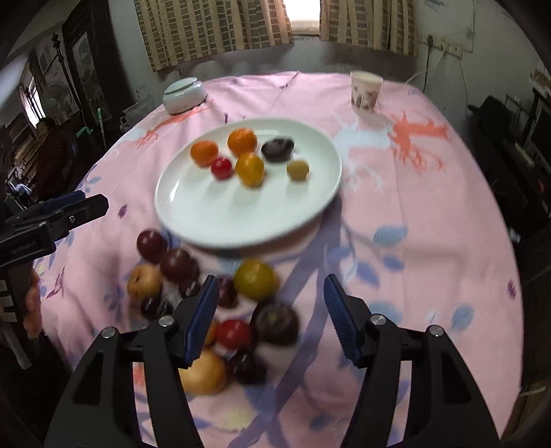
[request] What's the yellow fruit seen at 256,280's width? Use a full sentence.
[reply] The span of the yellow fruit seen at 256,280 from edge to edge is 4 cm.
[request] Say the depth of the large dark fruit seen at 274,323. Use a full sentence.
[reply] Relative to the camera, the large dark fruit seen at 274,323 sits at a depth of 16 cm.
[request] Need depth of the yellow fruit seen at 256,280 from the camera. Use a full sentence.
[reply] In camera coordinates, the yellow fruit seen at 256,280 has a depth of 17 cm.
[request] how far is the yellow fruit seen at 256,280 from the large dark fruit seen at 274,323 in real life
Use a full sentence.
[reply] The Euclidean distance from the large dark fruit seen at 274,323 to the yellow fruit seen at 256,280 measures 4 cm.
